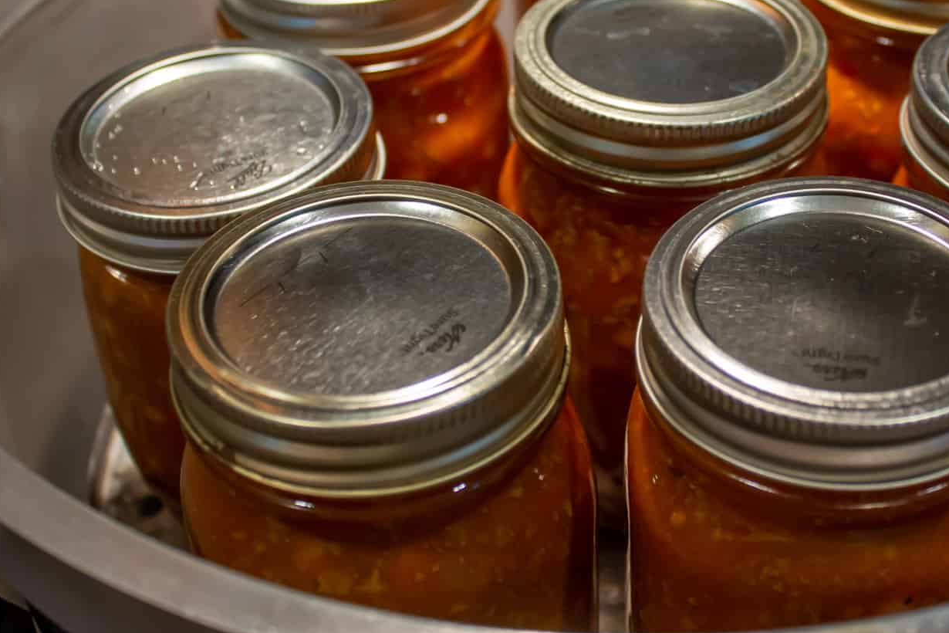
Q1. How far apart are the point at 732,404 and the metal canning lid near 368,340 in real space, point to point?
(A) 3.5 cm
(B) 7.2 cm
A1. (B) 7.2 cm

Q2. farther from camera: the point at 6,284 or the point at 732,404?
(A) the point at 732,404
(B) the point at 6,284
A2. (B) the point at 6,284

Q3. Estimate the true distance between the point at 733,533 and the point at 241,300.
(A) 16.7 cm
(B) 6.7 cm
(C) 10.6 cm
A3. (C) 10.6 cm

